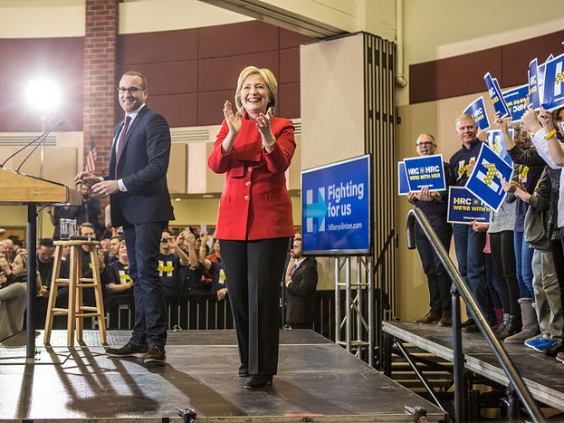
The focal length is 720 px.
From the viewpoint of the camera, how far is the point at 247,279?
10.3 ft

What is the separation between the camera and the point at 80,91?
11.2m

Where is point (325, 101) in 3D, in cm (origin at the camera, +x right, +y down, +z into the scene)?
(49, -125, 814)

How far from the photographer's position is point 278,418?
2.62m

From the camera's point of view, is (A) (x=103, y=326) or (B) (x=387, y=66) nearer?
(A) (x=103, y=326)

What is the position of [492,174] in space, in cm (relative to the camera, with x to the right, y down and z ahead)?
(129, -23, 440)

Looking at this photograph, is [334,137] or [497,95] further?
[334,137]

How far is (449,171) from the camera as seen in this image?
5.53 m

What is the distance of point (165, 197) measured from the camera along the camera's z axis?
12.8 feet

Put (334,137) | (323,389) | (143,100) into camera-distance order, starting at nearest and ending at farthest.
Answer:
(323,389), (143,100), (334,137)

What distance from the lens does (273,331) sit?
3.11 metres

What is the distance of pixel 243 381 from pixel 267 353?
256 mm

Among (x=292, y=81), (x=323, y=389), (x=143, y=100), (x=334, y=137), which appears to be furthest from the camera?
(x=292, y=81)

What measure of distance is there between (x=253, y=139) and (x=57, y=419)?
1376mm

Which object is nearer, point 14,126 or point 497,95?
point 497,95

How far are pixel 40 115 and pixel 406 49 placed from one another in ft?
19.6

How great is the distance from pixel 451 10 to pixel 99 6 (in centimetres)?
565

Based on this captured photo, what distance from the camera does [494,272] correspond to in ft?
15.8

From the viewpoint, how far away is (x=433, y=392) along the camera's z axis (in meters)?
5.14

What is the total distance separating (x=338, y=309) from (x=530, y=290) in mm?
1876

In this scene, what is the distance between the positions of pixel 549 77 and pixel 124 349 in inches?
107

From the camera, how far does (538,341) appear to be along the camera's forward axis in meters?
4.16

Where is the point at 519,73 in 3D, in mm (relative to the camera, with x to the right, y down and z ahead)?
(2510, -1457, 7612)
